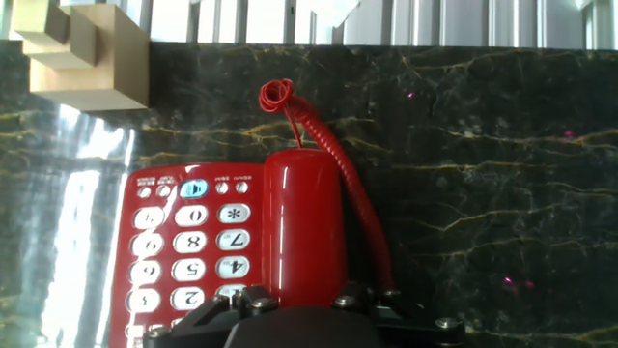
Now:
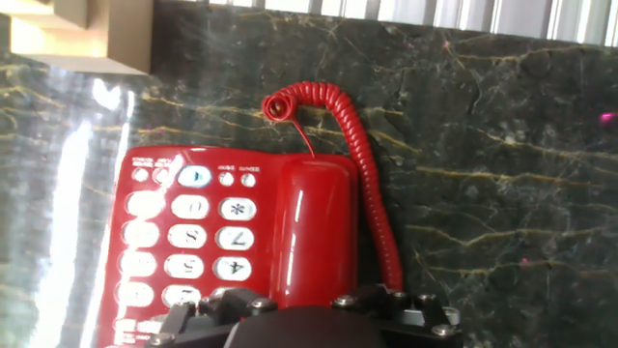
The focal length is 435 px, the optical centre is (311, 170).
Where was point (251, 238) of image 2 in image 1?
[248, 237]
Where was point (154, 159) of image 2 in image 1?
[156, 178]
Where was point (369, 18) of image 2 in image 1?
[335, 44]
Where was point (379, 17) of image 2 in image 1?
[344, 42]
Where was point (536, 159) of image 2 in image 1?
[494, 148]
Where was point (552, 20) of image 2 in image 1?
[490, 31]
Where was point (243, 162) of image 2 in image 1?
[237, 173]
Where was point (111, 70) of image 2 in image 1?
[114, 106]
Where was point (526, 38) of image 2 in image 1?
[470, 47]
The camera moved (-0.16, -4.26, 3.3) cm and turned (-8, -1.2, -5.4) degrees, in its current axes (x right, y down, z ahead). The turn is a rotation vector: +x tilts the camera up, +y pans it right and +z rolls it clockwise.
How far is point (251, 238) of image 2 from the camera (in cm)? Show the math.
In image 1: (248, 237)
Lens distortion: small
Without the rotation = (248, 237) rotated by (8, 1.2, 5.4) degrees = (255, 170)
Parallax in y = 170 - 238 = -68 px
Pixels from centre = 170 - 170 = 0 px
Depth = (focal length * move down - pixels from centre * move ahead) / parallax = (435 * (-4.26) - 0 * 3.3) / (-68) = (-1853.1 - 0) / (-68) = -1853.1 / (-68) = 27.3 cm
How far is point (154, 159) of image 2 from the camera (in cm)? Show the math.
In image 1: (156, 178)
Lens distortion: small
Without the rotation = (156, 178) rotated by (8, 1.2, 5.4) degrees = (168, 103)
Parallax in y = 103 - 159 = -56 px
Pixels from centre = 103 - 170 = -67 px
Depth = (focal length * move down - pixels from centre * move ahead) / parallax = (435 * (-4.26) - (-67) * 3.3) / (-56) = (-1853.1 - (-221.1)) / (-56) = -1632 / (-56) = 29.1 cm
